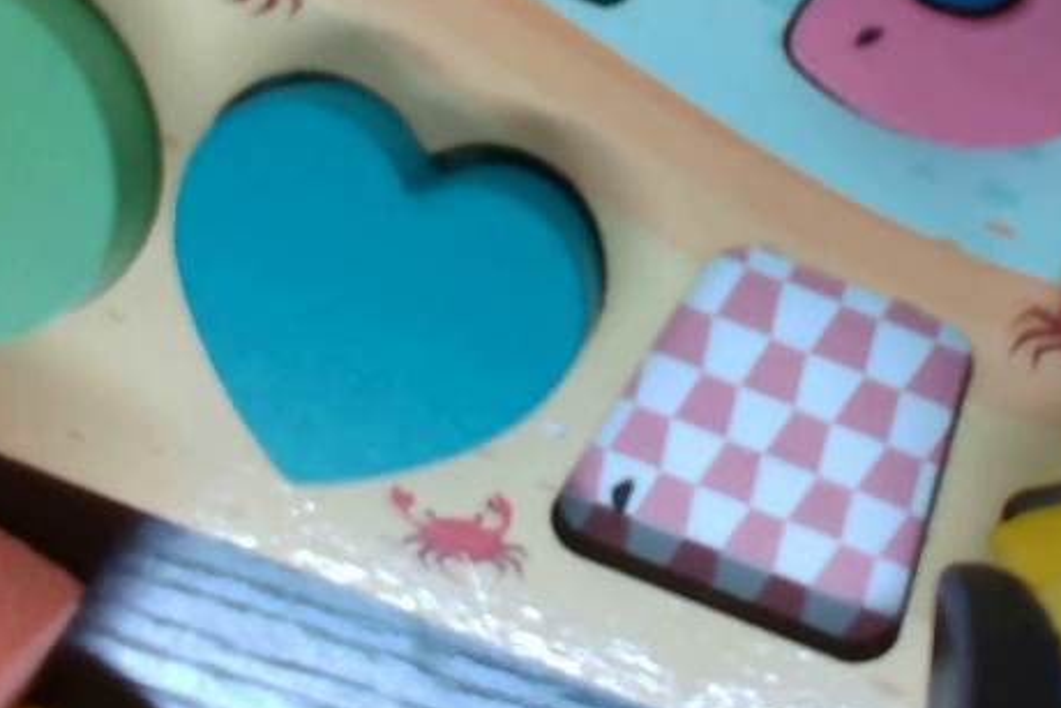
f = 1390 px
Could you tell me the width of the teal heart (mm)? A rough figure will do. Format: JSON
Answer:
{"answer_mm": 28}
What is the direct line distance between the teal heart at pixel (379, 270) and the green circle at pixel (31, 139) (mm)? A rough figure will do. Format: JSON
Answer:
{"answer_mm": 24}
